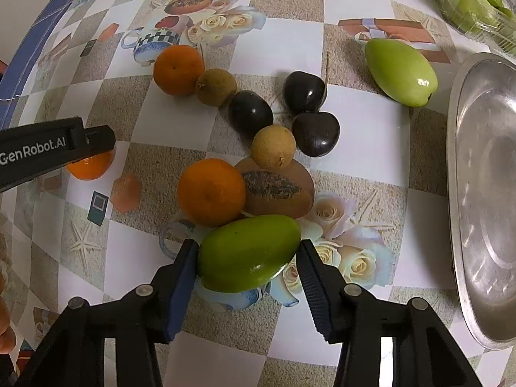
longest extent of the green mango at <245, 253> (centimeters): 5.1
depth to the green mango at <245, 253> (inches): 4.1
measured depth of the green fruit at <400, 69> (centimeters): 10.7
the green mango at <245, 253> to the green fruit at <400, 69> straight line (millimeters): 135
